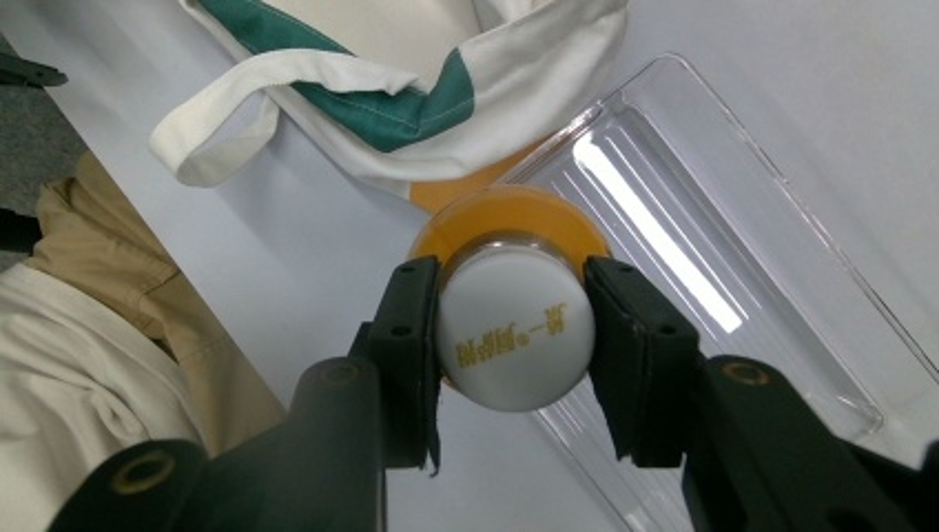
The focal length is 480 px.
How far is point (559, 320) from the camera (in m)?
0.087
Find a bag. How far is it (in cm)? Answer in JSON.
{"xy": [483, 80], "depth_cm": 20.8}
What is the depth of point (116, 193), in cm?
41.7
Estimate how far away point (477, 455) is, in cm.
32.0
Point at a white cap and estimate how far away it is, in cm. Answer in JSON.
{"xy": [512, 313], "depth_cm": 8.7}
